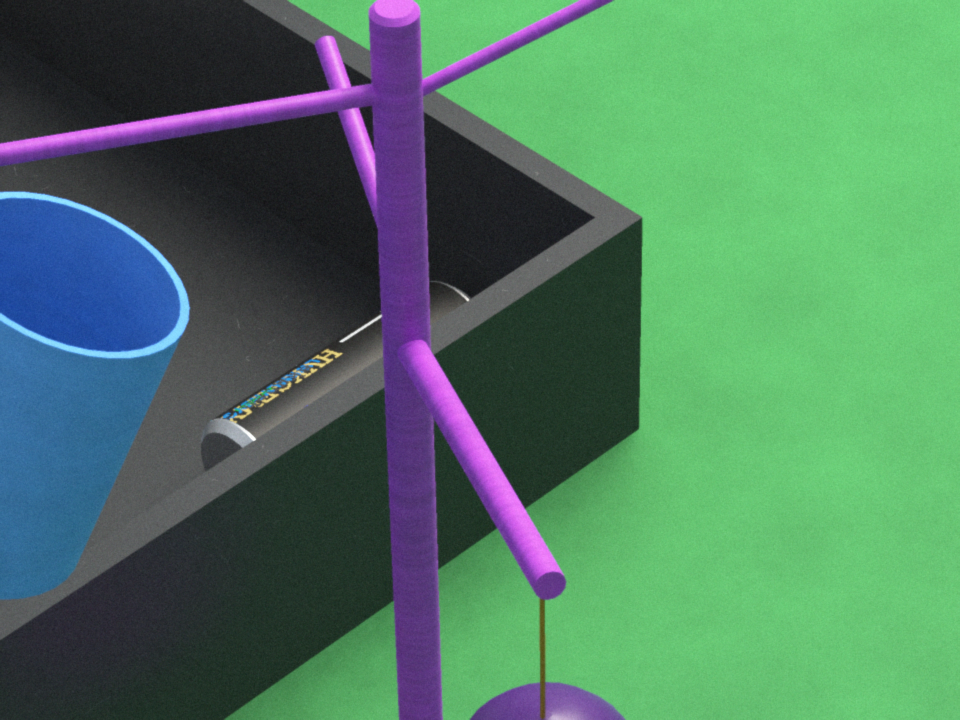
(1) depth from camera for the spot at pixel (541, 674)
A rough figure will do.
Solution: ~4 ft
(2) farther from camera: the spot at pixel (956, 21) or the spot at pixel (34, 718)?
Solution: the spot at pixel (956, 21)
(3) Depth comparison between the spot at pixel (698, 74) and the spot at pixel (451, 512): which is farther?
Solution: the spot at pixel (698, 74)
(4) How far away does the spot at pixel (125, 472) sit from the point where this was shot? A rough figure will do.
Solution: ~5 ft
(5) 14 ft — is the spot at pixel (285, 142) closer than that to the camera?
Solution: yes
